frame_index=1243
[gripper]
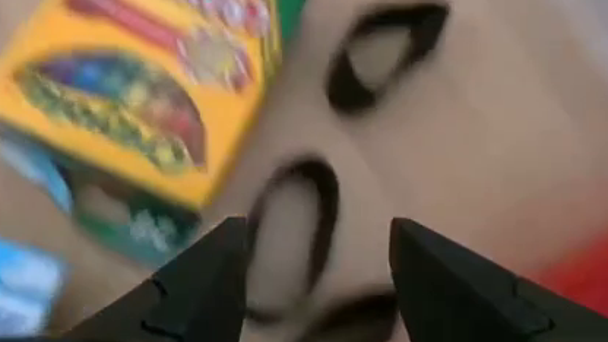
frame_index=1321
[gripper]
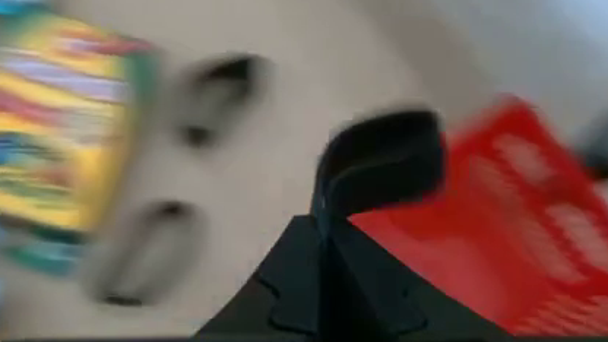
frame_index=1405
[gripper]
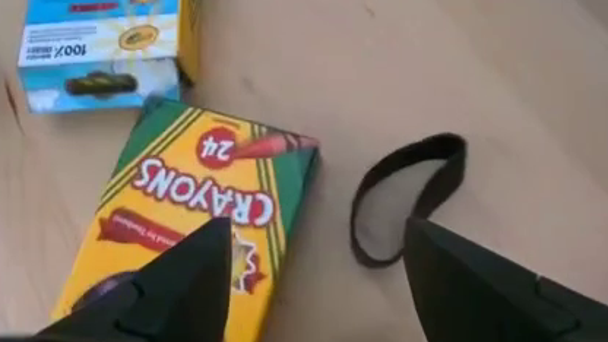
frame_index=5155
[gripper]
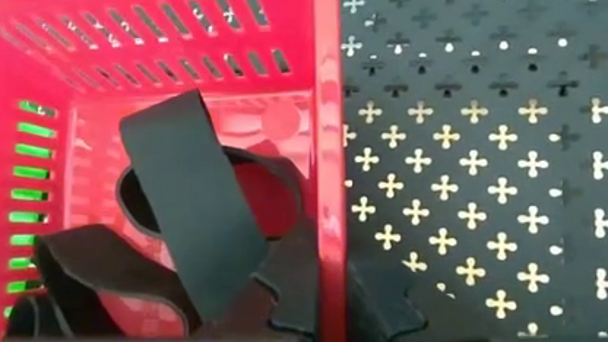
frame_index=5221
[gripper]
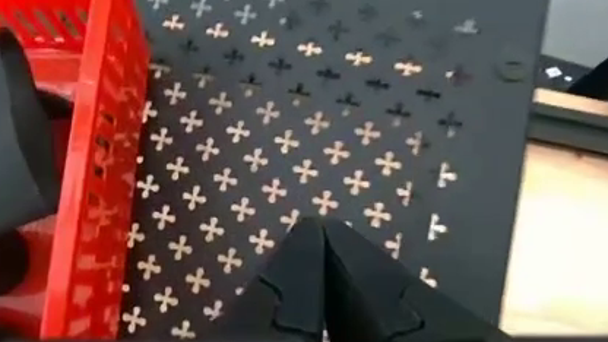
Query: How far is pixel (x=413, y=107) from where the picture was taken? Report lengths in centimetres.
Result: around 14.7 cm
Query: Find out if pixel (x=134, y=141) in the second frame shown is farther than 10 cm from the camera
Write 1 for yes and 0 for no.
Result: 1
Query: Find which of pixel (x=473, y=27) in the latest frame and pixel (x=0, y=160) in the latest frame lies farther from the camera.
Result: pixel (x=473, y=27) in the latest frame
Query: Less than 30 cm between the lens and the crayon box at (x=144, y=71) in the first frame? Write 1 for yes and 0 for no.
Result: 1
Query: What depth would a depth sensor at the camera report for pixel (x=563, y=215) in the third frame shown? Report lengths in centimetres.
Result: around 18.6 cm
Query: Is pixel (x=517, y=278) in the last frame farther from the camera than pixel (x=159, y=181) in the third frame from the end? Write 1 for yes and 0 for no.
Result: 1
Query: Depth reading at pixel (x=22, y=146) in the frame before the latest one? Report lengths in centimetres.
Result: around 16.1 cm
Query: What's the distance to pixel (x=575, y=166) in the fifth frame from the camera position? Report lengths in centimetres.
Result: around 29.6 cm
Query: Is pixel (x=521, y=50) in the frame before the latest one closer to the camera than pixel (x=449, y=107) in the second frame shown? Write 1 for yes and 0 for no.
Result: 1
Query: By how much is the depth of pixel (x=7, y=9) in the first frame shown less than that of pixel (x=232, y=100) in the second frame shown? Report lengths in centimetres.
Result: 9.5 cm
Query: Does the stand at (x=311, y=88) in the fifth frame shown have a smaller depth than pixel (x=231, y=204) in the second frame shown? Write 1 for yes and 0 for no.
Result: 1
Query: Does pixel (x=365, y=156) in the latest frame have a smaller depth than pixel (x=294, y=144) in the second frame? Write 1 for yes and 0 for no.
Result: 1
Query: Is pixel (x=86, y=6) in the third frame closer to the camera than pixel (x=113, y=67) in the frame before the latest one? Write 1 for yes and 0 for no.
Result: 0
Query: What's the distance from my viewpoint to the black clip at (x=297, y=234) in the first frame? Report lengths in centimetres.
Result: around 16.7 cm
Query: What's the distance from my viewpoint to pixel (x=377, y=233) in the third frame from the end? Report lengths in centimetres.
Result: around 19.1 cm
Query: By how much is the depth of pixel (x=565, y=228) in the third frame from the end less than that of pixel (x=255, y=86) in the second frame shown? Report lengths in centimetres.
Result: 7.9 cm
